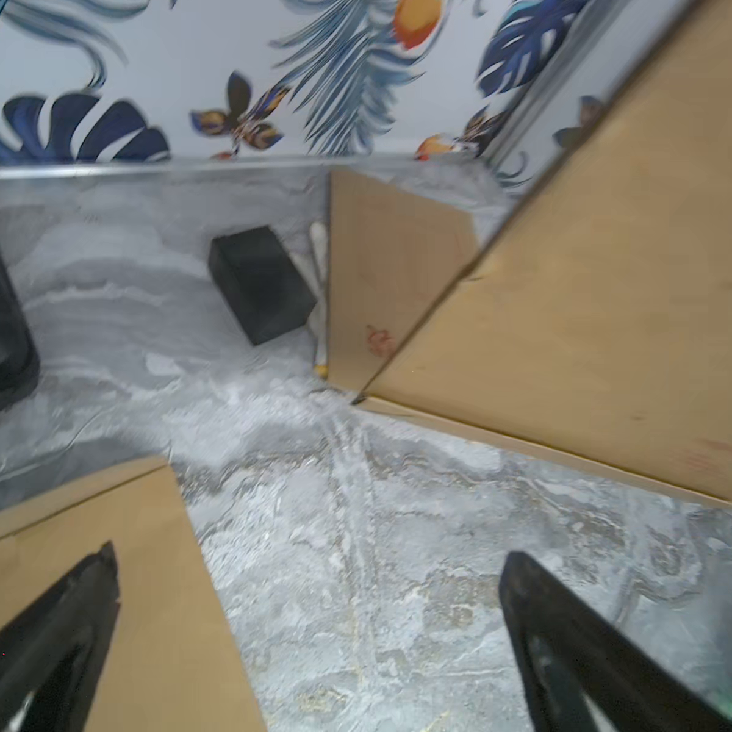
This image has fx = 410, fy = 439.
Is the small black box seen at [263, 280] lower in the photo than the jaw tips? No.
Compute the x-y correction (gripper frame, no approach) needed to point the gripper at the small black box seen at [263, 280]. Left: 4.7 cm / down: 4.6 cm.
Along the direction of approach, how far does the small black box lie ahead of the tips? About 34.3 cm.
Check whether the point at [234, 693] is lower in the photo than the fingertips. Yes.
